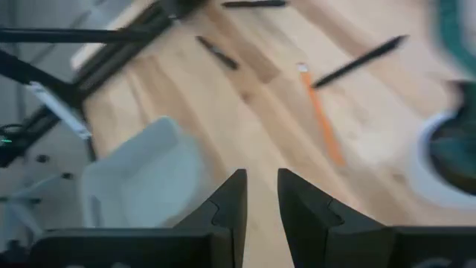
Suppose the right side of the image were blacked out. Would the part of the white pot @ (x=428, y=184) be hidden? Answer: yes
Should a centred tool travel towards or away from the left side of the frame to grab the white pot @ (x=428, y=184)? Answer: away from
